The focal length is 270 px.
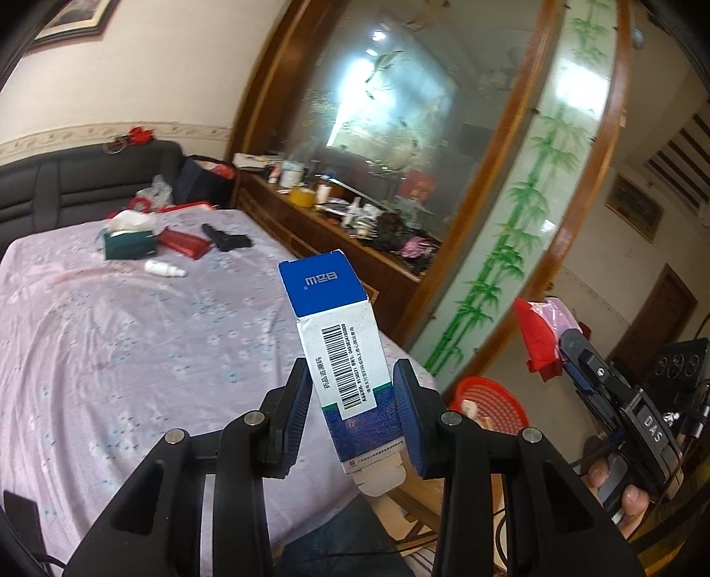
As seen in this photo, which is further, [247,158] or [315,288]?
[247,158]

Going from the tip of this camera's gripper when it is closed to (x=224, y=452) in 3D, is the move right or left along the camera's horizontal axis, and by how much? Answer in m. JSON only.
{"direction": "left", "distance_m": 0.034}

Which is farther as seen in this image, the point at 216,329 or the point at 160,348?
the point at 216,329

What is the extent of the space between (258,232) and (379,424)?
2.789 ft

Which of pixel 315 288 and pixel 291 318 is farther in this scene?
pixel 291 318

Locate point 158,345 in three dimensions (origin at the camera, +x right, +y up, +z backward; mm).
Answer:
(-331, -85, -373)

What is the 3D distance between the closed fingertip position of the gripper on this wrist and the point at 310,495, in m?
0.28

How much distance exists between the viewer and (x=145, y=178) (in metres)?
1.12

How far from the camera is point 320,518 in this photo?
0.30 metres

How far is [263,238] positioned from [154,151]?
1.15 m

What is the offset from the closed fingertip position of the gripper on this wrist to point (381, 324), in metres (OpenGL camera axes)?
(0.094, -0.060, -0.772)

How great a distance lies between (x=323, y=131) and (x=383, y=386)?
49.85 inches

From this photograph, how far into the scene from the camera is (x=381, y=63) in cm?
82.0

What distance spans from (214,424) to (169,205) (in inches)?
51.86

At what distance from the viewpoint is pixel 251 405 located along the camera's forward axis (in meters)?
0.37

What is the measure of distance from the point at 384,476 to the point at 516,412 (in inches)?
23.12

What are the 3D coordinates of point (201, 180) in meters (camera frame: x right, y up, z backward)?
(-0.813, 0.618, -1.207)

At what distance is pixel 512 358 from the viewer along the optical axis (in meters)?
2.46

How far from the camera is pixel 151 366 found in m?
0.34

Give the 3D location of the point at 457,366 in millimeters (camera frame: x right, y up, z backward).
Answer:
(370, -252, -895)

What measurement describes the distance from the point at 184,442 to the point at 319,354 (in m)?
0.06

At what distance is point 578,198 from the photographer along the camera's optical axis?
0.45 m

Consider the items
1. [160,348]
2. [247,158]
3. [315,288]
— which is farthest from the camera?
[247,158]

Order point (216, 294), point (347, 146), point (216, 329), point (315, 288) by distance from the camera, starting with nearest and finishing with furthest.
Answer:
point (315, 288) → point (216, 329) → point (216, 294) → point (347, 146)

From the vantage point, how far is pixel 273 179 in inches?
44.04

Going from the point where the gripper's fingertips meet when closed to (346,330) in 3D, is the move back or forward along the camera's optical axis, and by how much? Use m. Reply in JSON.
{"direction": "back", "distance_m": 0.027}

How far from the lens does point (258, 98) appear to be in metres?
1.16
